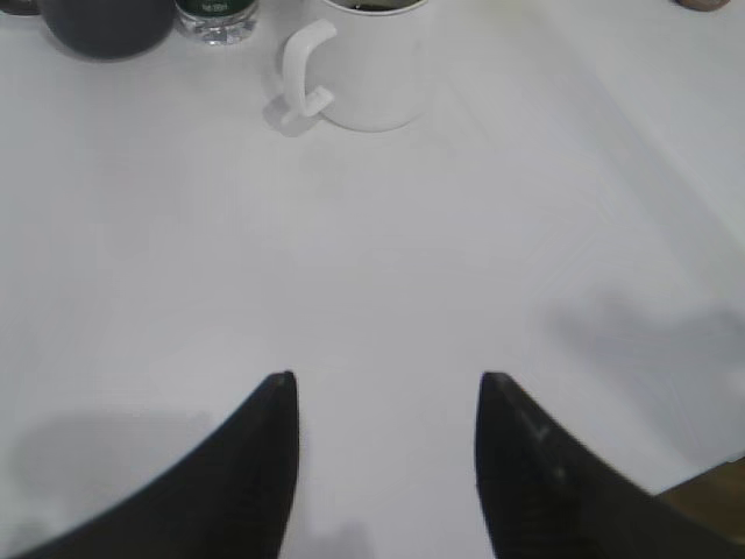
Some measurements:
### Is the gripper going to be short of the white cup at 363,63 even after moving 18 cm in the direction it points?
Yep.

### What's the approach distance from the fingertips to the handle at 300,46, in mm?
In the gripper's forward direction, the gap from the tips to the handle at 300,46 measures 241 mm.

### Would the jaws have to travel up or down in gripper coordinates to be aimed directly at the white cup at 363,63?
For pointing at the white cup at 363,63, the required vertical shift in the gripper frame is up.

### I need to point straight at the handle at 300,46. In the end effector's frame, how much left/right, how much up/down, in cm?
To line the gripper up with the handle at 300,46 in its own frame, it should move 4.4 cm to the left and 6.9 cm up.

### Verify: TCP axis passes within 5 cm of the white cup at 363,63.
Nope.

